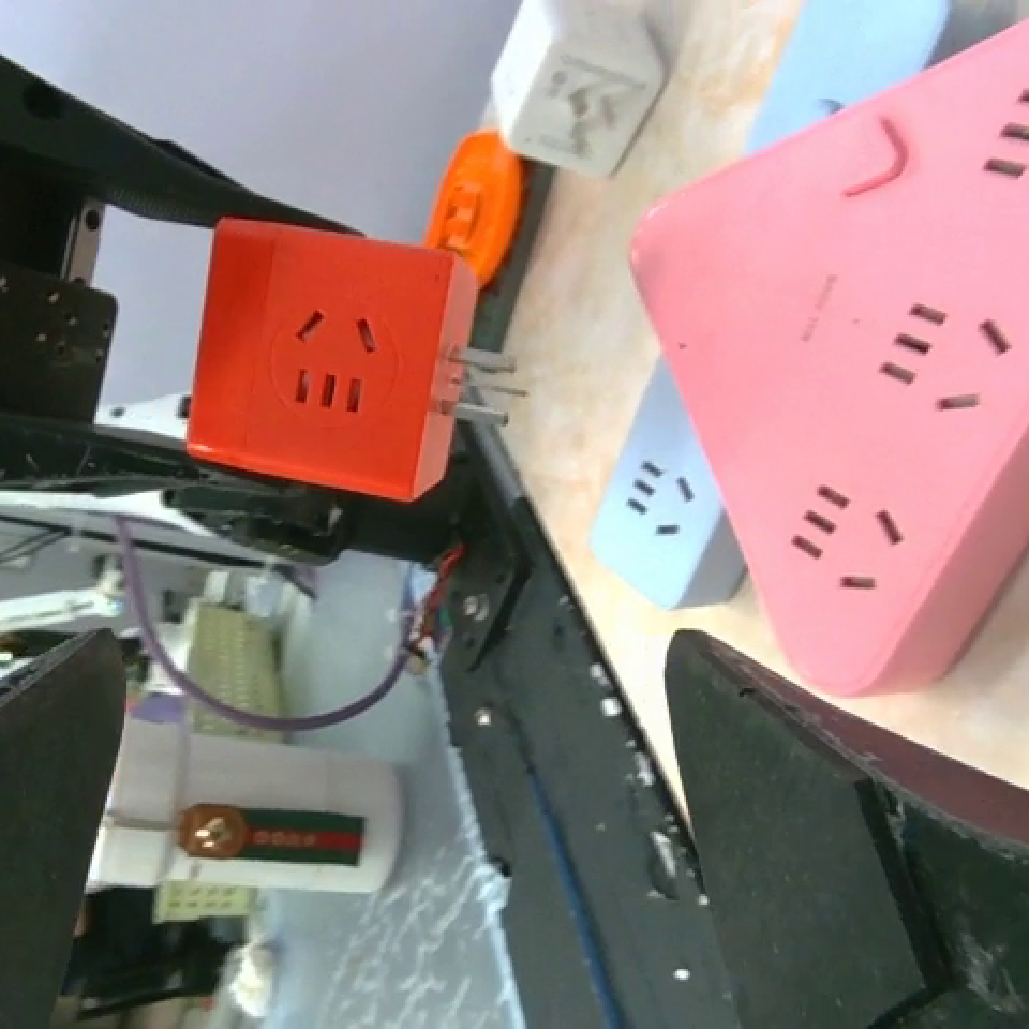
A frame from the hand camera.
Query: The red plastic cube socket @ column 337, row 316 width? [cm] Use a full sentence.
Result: The estimated width of the red plastic cube socket @ column 337, row 316 is 6.4 cm.
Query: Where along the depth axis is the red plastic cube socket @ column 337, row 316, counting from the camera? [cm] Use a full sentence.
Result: The distance between the lens and the red plastic cube socket @ column 337, row 316 is 21.5 cm.
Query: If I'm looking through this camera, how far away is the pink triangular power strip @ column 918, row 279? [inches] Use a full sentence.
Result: The pink triangular power strip @ column 918, row 279 has a depth from the camera of 7.4 in.
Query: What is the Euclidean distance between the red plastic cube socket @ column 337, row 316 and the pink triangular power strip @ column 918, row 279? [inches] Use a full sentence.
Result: Going straight from the red plastic cube socket @ column 337, row 316 to the pink triangular power strip @ column 918, row 279 covers 4.9 in.
